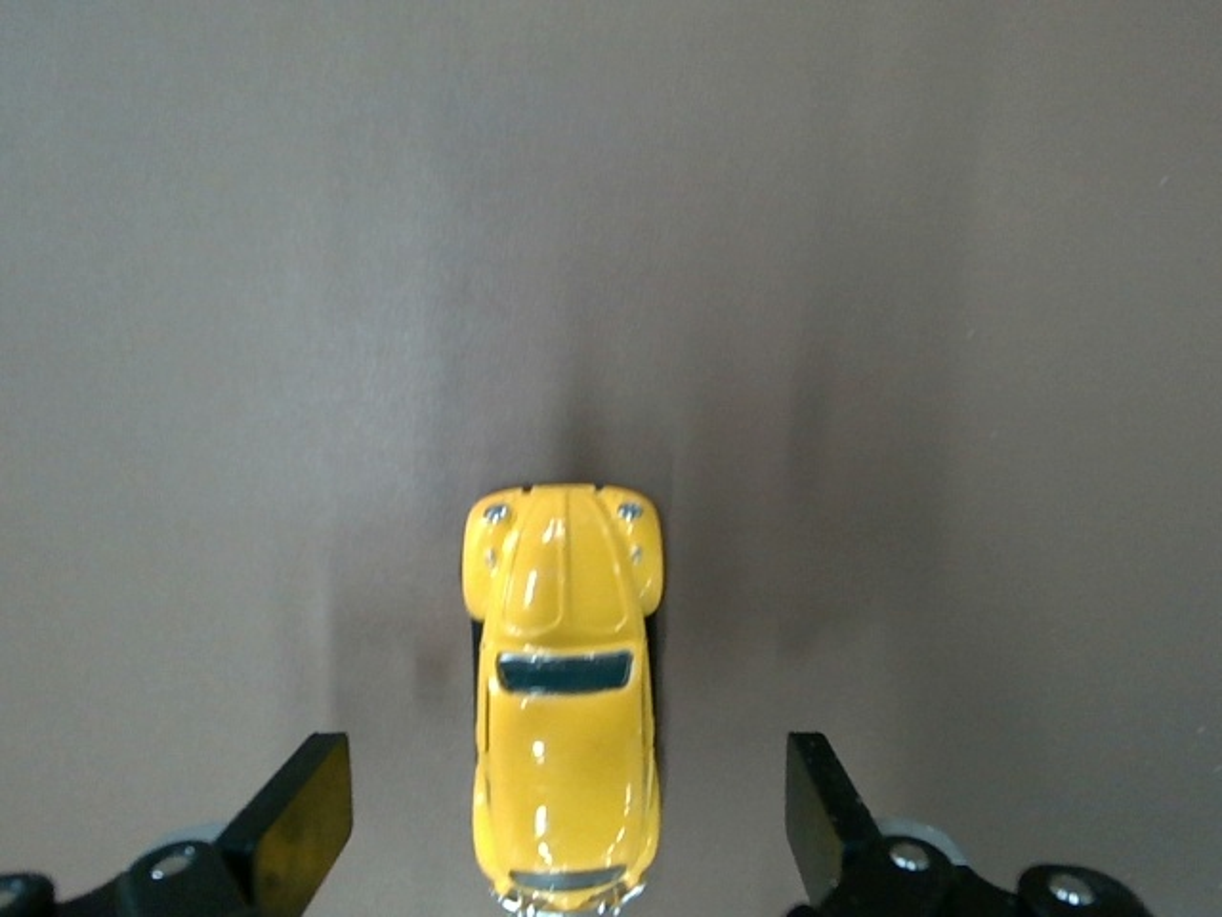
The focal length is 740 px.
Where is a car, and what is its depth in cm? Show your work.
Pixel: (566, 688)
Edges: (474, 699), (653, 699)
Size in the image = 653 - 474 = 179 px
Actual size ~ 4.1 cm
Distance from the camera = focal length * actual size / size in the image = 740 * 4.1 / 179 = 16.9 cm
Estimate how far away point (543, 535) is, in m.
0.170
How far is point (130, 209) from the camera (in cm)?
17.2
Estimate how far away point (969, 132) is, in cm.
18.8
